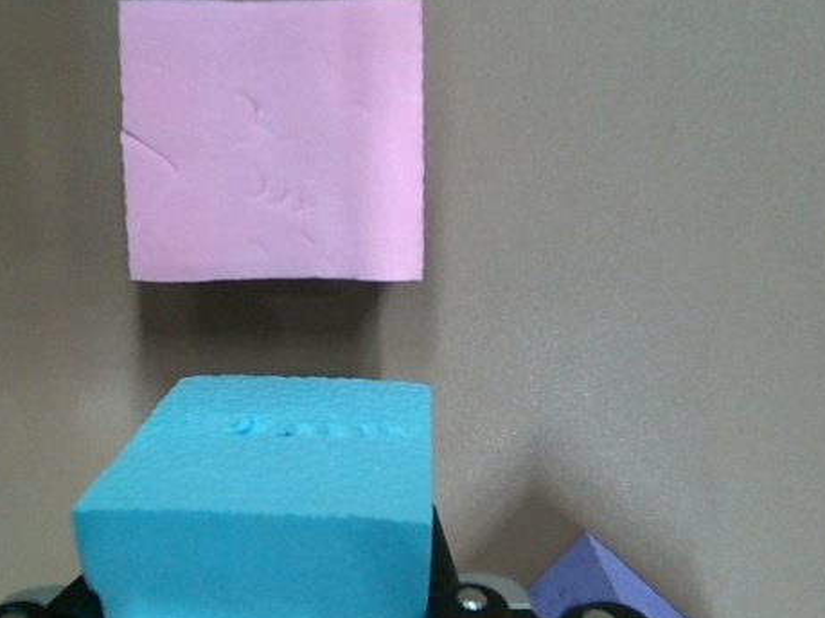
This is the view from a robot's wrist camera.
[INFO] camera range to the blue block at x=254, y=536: 10.8 centimeters.
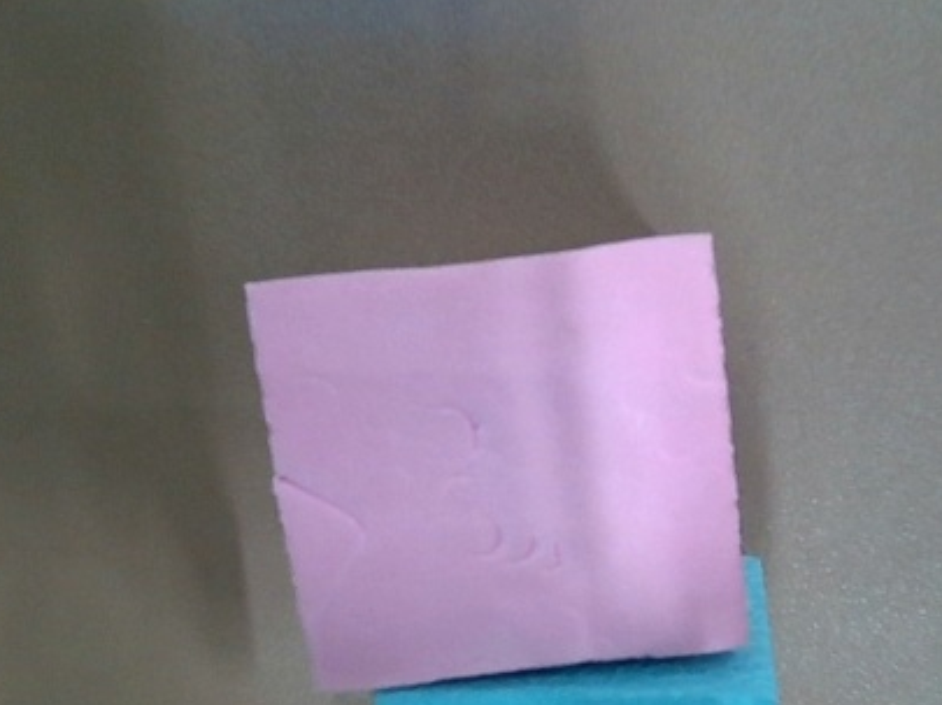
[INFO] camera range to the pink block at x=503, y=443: 12.4 centimeters.
